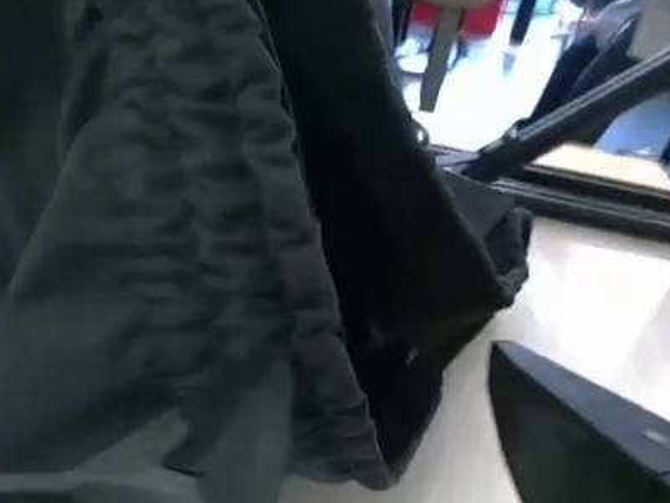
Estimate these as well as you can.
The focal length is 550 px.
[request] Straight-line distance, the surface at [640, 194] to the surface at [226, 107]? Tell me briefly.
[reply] Somewhere around 46.7 cm.
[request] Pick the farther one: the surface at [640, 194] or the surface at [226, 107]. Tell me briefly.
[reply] The surface at [640, 194] is more distant.
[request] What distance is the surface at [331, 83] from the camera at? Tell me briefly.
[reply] Its depth is about 11.2 cm.
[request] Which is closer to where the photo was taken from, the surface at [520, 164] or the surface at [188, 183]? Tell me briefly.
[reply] Looks like the surface at [188, 183].
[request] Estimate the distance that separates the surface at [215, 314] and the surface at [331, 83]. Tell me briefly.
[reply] That's roughly 5.3 cm.
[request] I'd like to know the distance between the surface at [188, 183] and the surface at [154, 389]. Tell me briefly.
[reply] The distance is about 4.6 cm.
